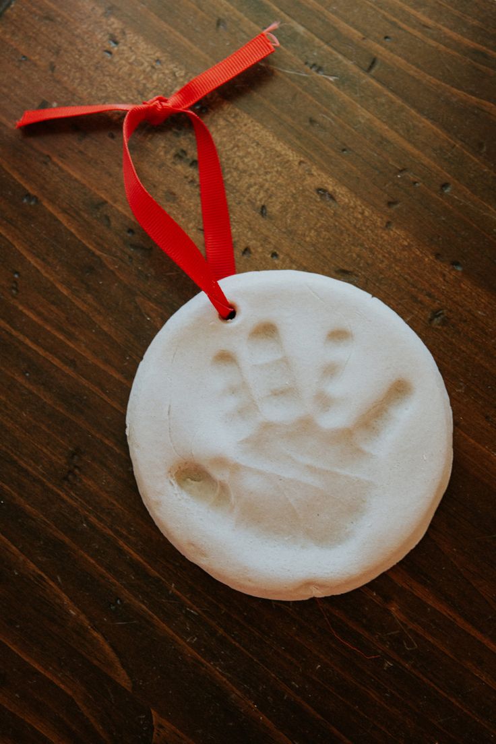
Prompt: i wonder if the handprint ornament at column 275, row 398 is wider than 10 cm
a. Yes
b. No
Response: b

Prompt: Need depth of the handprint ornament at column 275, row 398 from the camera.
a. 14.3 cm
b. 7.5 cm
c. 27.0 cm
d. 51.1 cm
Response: c

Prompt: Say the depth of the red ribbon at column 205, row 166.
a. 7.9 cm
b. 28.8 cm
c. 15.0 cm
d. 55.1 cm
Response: b

